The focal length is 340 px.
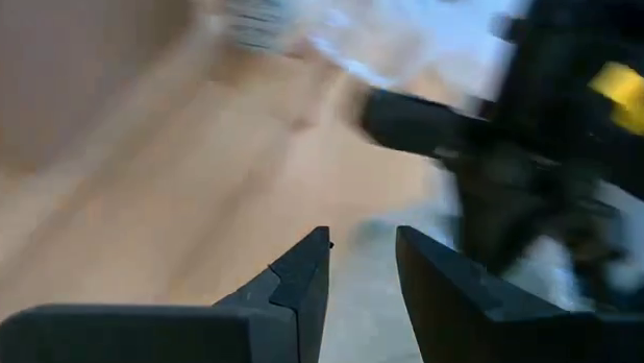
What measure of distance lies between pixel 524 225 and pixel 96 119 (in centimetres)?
35.6

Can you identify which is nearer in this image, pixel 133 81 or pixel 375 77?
pixel 133 81

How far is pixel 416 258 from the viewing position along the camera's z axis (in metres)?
0.085

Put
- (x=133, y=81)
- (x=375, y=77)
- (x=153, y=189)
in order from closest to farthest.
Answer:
(x=153, y=189), (x=133, y=81), (x=375, y=77)

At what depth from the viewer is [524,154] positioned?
0.157 meters

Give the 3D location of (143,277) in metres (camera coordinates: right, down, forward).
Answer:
(-0.131, 0.071, 0.245)

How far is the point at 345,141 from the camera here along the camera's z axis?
0.357 metres

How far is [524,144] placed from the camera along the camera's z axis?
0.154 m

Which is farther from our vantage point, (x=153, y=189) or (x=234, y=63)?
(x=234, y=63)

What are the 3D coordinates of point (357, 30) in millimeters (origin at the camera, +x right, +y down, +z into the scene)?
(51, -214, 479)

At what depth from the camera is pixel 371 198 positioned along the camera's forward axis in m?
0.322

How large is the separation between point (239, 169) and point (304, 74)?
160 millimetres

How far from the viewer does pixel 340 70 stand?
0.422m

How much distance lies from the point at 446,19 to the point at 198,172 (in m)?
0.472

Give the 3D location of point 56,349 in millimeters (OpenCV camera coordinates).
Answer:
(-30, 19, 38)

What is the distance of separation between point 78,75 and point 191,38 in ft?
0.503

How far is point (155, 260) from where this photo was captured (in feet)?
0.833

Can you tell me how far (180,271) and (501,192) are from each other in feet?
0.732

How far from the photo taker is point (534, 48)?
0.145 m

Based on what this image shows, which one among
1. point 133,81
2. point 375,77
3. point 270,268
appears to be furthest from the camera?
point 375,77

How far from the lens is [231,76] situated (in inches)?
14.96

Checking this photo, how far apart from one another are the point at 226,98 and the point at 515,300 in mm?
348

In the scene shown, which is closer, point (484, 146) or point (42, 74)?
point (484, 146)
